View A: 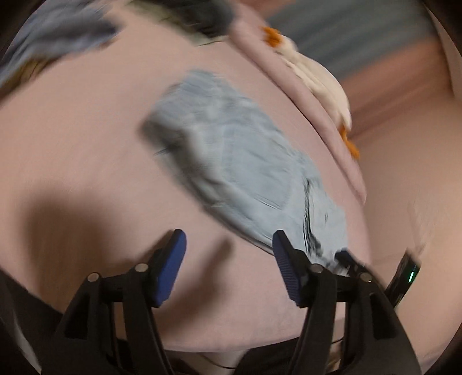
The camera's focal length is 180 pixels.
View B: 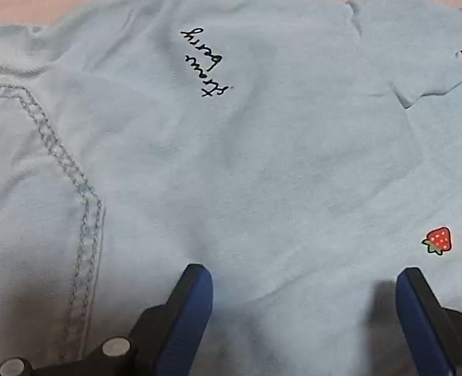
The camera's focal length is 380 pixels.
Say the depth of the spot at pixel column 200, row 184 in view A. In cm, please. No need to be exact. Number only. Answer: 15
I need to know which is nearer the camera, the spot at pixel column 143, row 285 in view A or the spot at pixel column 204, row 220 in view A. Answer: spot at pixel column 143, row 285 in view A
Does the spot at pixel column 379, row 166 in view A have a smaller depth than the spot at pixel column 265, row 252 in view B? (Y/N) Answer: N.
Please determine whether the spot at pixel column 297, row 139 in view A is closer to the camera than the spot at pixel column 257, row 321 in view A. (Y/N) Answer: N.
